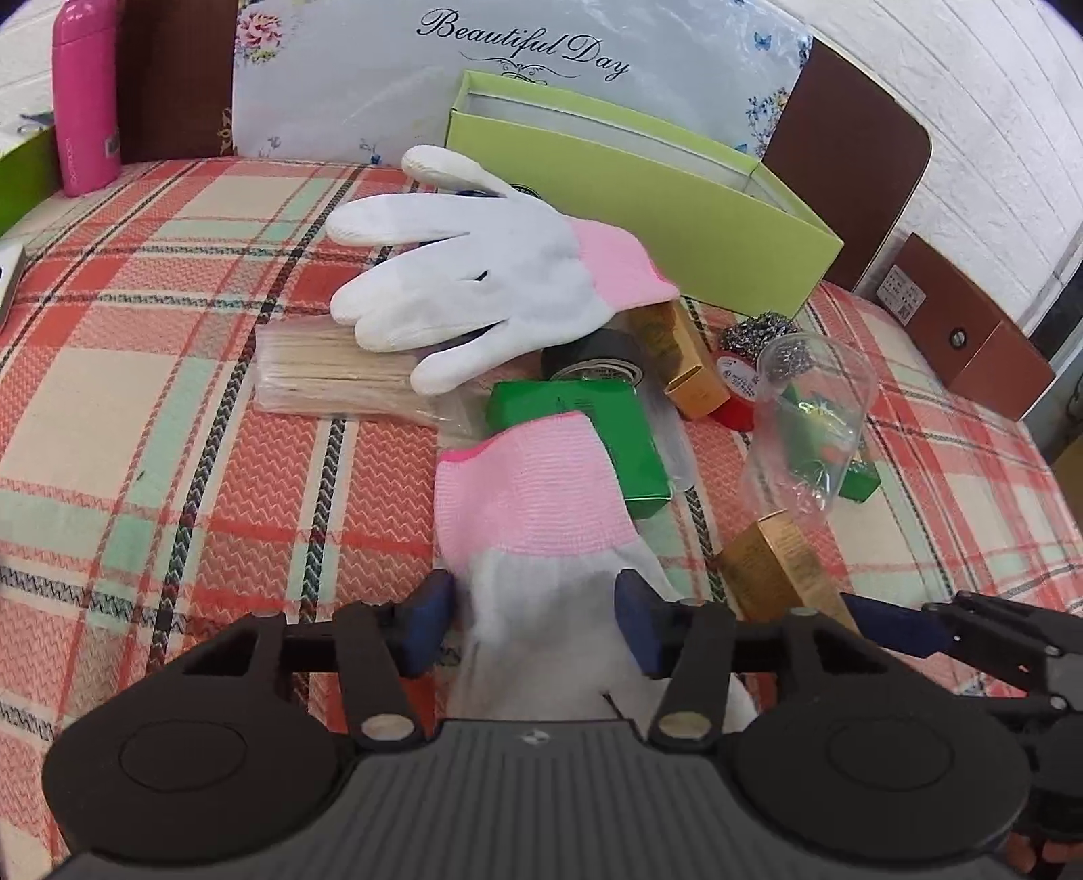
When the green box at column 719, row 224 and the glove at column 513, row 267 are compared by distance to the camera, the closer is the glove.
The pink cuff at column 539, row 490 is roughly 6.5 cm across.
